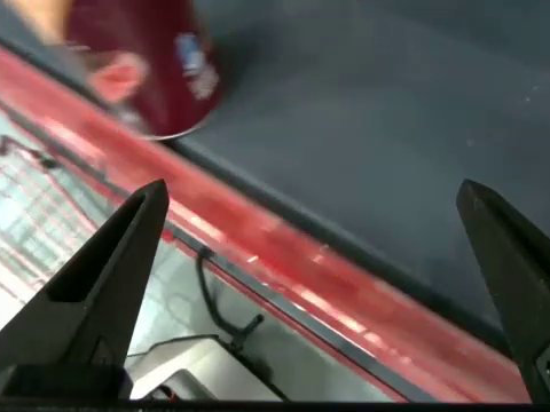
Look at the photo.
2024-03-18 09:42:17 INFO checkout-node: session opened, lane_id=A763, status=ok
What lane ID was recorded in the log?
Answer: The lane ID recorded was A763.
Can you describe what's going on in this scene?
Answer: The view looks down on a wide dark surface with a shiny red edge, like a store checkout counter. A hand is at a dark red can near the edge, and below there is a wire basket or cart, a black cable and a pale device. Two black gripper fingers reach in from the sides.
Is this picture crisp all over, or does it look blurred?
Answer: Somewhat blurred
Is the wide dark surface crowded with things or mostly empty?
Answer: Mostly empty
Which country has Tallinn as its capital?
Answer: Estonia
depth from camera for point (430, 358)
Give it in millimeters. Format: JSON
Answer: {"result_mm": 161}
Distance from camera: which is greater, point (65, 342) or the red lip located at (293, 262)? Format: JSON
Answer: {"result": "red lip located at (293, 262)"}
